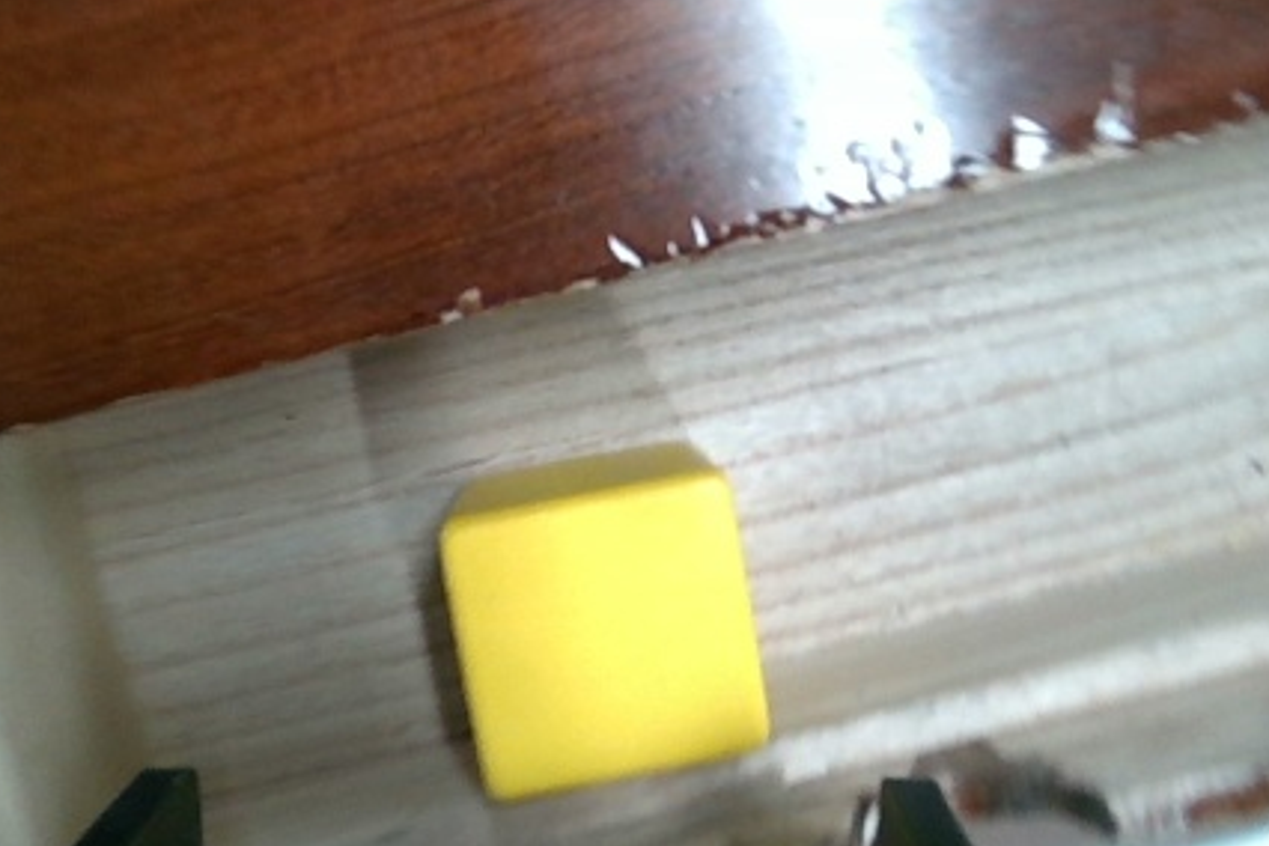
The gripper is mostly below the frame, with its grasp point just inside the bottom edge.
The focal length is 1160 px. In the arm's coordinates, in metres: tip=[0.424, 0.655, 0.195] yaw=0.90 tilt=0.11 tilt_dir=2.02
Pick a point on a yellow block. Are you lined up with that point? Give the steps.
Yellow block: at (597, 573)
Where the gripper would land: (553, 727)
Offset right in the image ≈ 0.008 m
Offset up in the image ≈ 0.027 m
Image right, in the arm's axes = (cos(yaw), sin(yaw)) = (cos(0.90), sin(0.90)) = (0.622, 0.783)
Image up, in the arm's axes = (-sin(yaw), cos(yaw)) = (-0.783, 0.622)
Move = offset right × image right + offset up × image up = 0.008 × (0.622, 0.783) + 0.027 × (-0.783, 0.622) = (-0.016, 0.023) m
New position = tip + move = (0.424, 0.655) + (-0.016, 0.023) = (0.408, 0.678) m
Distance to move = √((-0.016)² + 0.023²) = 0.028 m
Lined up (within 0.02 m)? 0.028 ≥ 0.02, so no
